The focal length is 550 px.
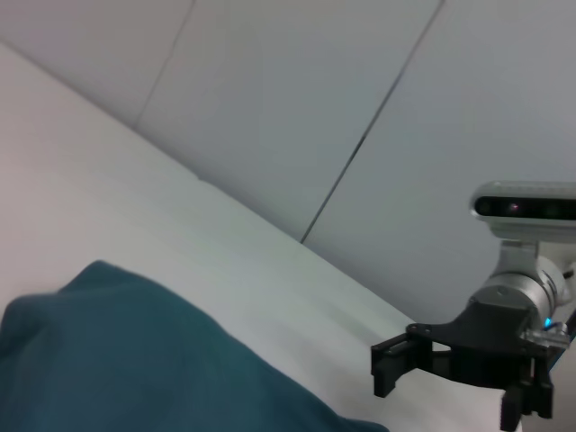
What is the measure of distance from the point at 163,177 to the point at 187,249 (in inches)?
9.93

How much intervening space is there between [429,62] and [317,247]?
1.089 feet

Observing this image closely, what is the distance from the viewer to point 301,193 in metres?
0.901

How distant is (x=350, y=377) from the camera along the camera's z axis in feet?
1.678

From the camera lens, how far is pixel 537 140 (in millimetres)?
778

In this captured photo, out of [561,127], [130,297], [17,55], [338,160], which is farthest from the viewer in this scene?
[17,55]

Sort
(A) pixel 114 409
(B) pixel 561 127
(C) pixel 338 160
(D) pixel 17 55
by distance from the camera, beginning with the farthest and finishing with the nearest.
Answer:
(D) pixel 17 55 > (C) pixel 338 160 > (B) pixel 561 127 > (A) pixel 114 409

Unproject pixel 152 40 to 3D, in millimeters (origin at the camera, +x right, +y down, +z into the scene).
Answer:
(-229, -316, 976)

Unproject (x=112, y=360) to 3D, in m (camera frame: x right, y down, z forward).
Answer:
(-0.081, 0.068, 0.265)

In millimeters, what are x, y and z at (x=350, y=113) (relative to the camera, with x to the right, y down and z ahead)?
(107, -167, 865)

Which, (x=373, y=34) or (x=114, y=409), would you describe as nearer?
(x=114, y=409)

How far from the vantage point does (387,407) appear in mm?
495

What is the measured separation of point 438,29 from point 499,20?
8.3 centimetres

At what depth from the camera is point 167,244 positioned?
0.577 meters

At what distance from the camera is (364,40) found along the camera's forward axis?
84.8 centimetres

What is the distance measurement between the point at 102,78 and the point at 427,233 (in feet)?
2.122

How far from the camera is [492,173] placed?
31.50 inches

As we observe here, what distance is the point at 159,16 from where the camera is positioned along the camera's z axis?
0.966 metres

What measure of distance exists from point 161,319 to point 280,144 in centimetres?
61.9

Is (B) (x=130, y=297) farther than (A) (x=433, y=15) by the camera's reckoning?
No

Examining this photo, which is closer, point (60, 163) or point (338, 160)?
point (60, 163)

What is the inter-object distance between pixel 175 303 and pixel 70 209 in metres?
0.237

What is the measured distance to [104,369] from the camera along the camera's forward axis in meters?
0.256
